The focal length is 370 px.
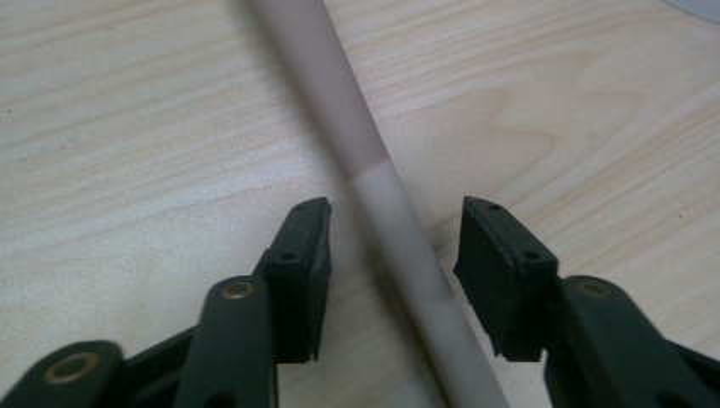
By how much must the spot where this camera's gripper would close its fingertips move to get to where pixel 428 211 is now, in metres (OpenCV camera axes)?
(0.012, -0.005, 0.004)

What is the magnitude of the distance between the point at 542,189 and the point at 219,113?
10.8 centimetres

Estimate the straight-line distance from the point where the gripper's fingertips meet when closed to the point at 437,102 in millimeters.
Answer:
45

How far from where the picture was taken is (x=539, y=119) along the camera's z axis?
0.13 m

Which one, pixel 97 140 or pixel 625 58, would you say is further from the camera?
pixel 625 58

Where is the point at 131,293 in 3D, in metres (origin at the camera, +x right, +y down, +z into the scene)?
(-0.064, 0.025, 0.103)

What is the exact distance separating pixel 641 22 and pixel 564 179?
0.07m

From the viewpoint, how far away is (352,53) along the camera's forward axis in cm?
12.0

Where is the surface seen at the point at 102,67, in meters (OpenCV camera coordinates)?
(-0.076, -0.040, 0.108)

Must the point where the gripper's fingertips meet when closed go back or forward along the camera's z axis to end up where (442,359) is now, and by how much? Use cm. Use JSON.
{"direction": "back", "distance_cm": 2.4}

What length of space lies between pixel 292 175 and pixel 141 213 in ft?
0.14

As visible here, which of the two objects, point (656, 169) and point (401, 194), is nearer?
point (401, 194)

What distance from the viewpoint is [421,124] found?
0.396ft

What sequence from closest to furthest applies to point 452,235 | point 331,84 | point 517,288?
1. point 517,288
2. point 331,84
3. point 452,235

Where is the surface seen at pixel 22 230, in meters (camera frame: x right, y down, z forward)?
(-0.092, 0.007, 0.100)

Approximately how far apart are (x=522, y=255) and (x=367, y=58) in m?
0.08

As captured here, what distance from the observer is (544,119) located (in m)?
0.13

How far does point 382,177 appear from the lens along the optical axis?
0.290 ft

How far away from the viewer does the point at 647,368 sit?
49 millimetres

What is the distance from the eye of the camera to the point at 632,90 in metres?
0.14

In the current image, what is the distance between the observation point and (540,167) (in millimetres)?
125

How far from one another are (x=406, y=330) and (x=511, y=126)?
76 millimetres

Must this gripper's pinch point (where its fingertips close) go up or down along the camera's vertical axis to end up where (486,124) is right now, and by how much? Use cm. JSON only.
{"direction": "up", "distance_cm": 3.4}

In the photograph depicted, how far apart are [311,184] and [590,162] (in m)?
0.10

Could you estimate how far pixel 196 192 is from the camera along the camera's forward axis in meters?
0.11

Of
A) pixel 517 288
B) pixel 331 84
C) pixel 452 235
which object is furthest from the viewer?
pixel 452 235

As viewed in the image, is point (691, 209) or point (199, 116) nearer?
point (199, 116)
